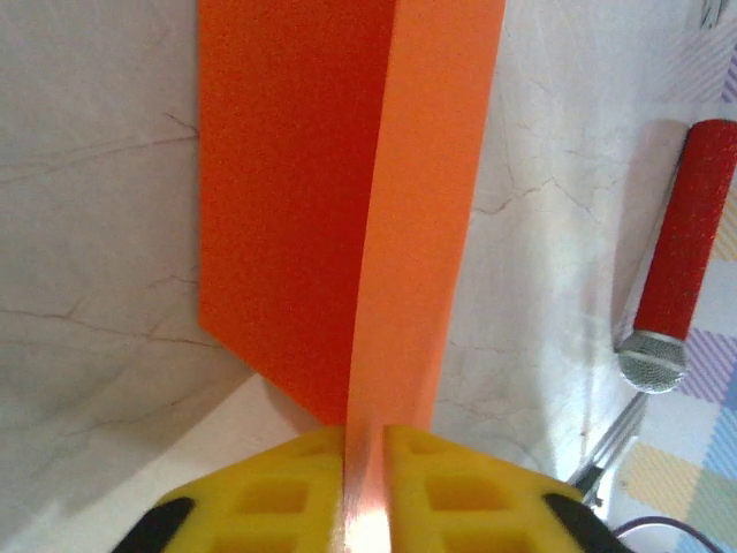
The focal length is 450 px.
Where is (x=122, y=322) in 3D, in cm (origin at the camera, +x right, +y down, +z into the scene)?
(-4.4, 0.8, 8.3)

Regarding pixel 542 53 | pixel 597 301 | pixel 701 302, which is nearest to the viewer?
pixel 542 53

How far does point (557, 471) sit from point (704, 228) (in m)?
0.230

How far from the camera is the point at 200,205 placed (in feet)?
0.286

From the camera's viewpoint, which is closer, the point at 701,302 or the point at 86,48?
the point at 86,48

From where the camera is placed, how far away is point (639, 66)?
259 millimetres

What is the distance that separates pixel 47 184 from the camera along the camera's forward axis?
70mm

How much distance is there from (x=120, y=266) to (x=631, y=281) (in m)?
0.393

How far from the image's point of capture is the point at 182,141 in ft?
0.272

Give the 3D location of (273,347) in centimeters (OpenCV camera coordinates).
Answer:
(-1.6, 1.3, 8.4)

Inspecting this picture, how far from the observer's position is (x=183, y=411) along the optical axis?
97 millimetres

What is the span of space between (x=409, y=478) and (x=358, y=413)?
2.0 cm

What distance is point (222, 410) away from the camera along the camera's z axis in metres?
0.104

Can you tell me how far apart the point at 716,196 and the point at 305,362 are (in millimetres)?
420

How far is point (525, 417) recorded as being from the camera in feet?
0.853

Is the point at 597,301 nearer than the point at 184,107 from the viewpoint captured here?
No

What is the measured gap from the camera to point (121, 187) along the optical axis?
7.7 cm

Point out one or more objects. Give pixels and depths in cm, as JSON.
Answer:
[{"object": "paper", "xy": [299, 207], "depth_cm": 7.5}, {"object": "cylinder", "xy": [684, 248], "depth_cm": 36.8}]
